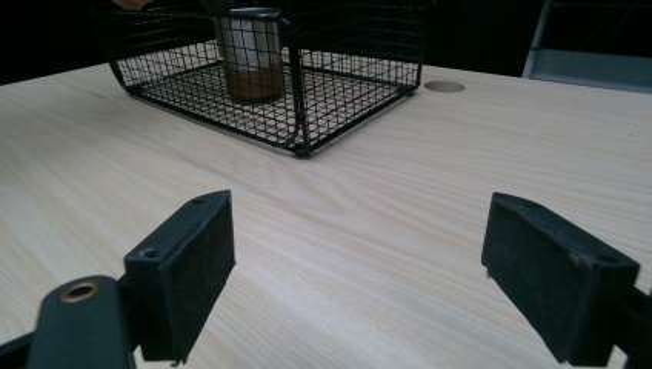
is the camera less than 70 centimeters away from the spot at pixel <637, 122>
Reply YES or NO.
YES
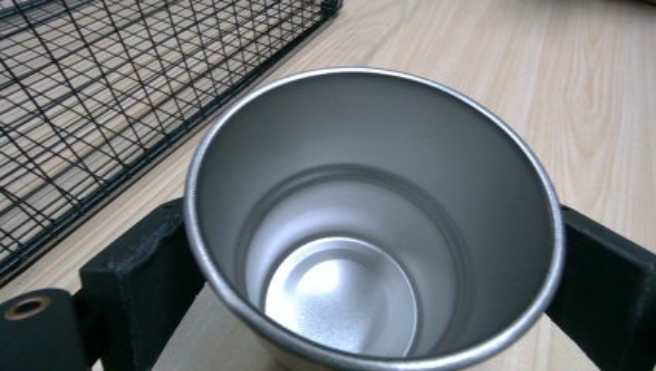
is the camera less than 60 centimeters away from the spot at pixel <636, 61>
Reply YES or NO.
YES
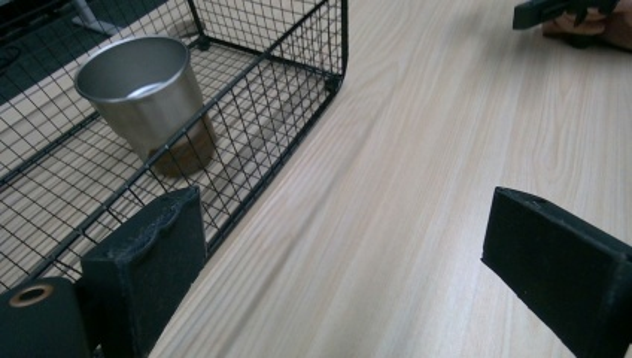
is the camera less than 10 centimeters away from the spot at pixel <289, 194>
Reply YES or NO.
NO
